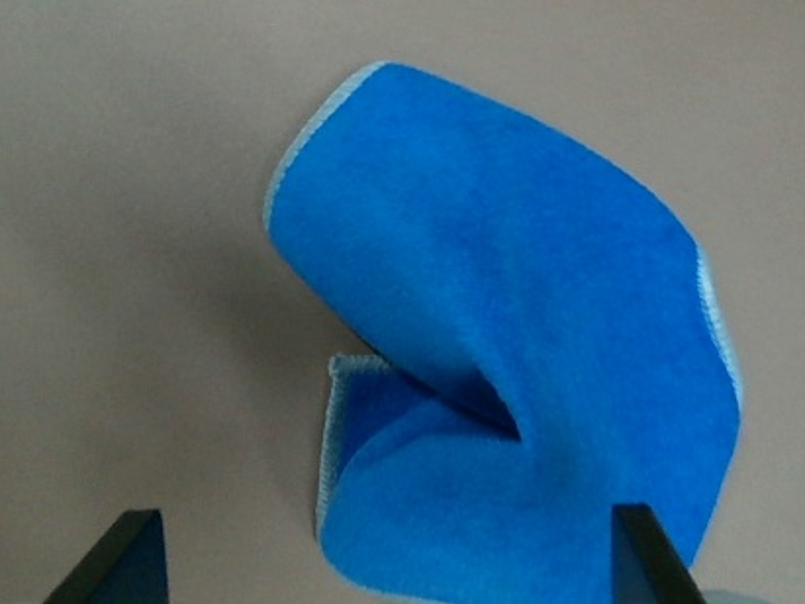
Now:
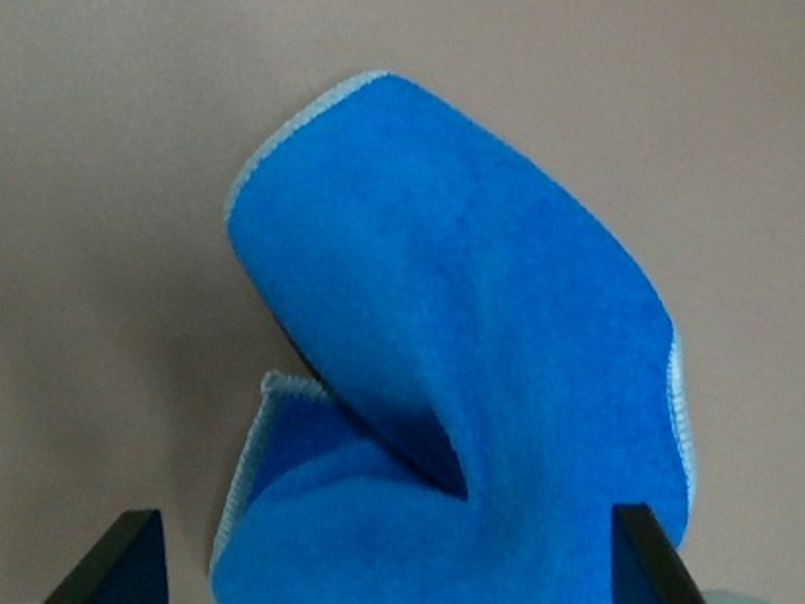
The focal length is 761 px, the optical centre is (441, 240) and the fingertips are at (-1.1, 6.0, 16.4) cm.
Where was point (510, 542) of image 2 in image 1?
[568, 470]
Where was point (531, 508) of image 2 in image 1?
[586, 436]
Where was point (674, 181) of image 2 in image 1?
[677, 105]
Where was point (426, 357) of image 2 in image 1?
[463, 325]
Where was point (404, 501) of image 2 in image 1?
[468, 451]
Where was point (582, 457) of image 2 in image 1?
[630, 380]
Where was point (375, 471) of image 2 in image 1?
[442, 427]
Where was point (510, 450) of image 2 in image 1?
[554, 390]
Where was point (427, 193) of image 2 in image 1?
[440, 173]
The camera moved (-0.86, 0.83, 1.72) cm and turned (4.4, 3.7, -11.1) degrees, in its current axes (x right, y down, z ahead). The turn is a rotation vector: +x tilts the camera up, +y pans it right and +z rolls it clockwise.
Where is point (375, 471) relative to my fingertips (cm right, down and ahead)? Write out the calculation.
Same point in image 1: (442, 427)
Lens distortion: small
With the camera's turn undone = (442, 427) rotated by (-4.4, -3.7, 11.1) degrees = (350, 482)
Shift in x = 350 − 375 = -25 px
Pixels from centre = 350 − 441 = -91 px
Depth = (focal length × move right − pixels from centre × move ahead) / shift = (761 × (-0.86) − (-91) × 1.72) / (-25) = (-654.46 − (-156.52)) / (-25) = -497.94 / (-25) = 19.9 cm
Right of the camera = (x − centre x) × depth / focal length = (375 − 441) × 19.9 / 761 = -1.7 cm
Down from the camera = (y − centre y) × depth / focal length = (471 − 240) × 19.9 / 761 = 6.0 cm
From the fingertips = (right, down, depth) − fingertips = (-1.7, 6.0, 19.9) − (-1.1, 6.0, 16.4) = (-0.6, 0.0, 3.5) cm
Would closing now pinch that exact spot? no
